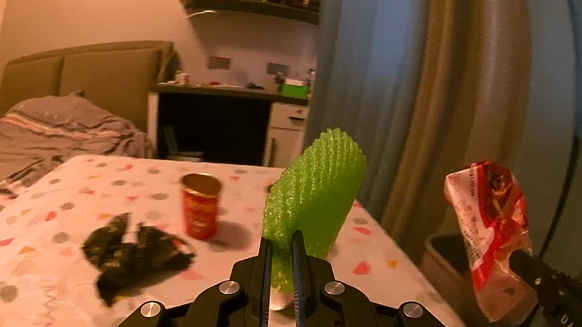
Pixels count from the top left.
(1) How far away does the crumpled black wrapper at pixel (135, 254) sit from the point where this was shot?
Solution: Approximately 26 centimetres
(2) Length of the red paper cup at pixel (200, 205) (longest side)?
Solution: Approximately 10 centimetres
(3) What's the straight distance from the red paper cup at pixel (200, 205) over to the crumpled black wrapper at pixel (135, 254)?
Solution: Approximately 11 centimetres
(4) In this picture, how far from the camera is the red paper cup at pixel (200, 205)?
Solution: Approximately 34 centimetres
